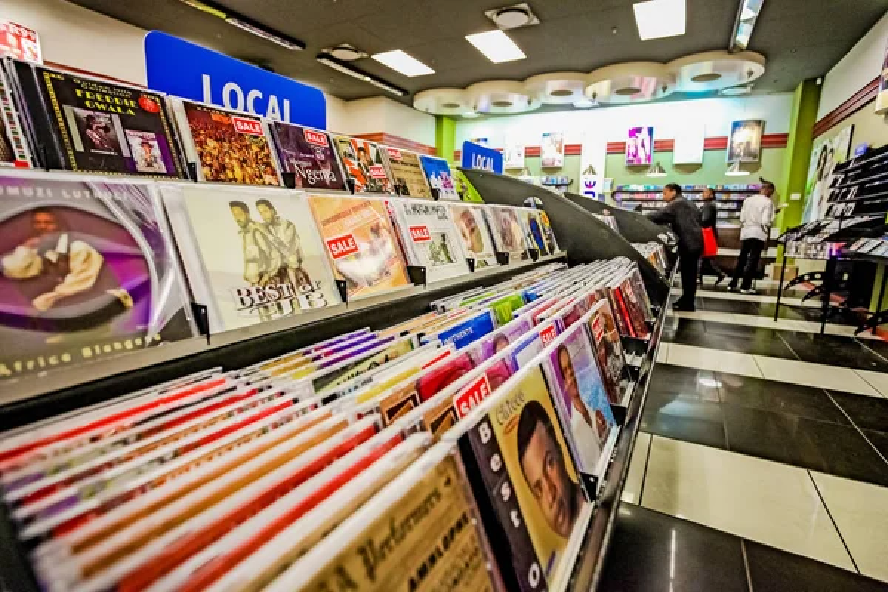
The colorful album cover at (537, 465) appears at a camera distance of 31.9 centimetres.
